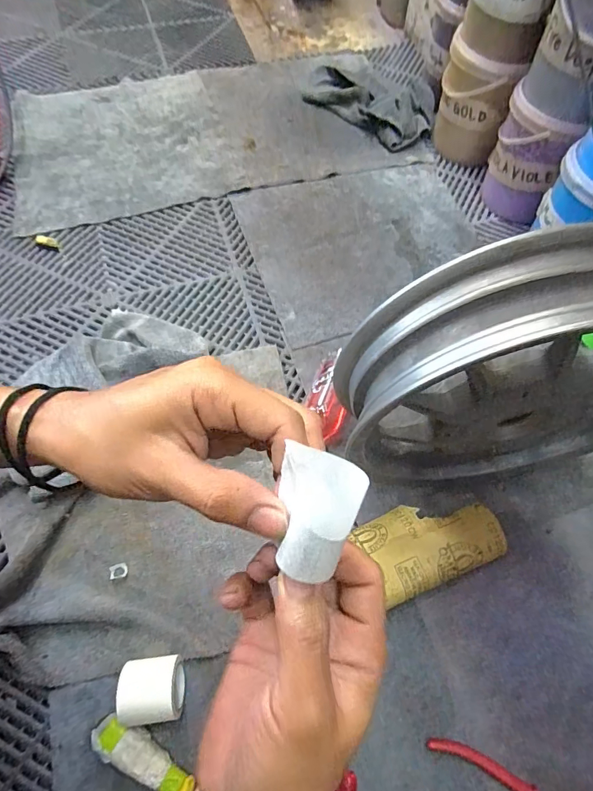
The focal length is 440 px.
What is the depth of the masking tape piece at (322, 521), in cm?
17.3
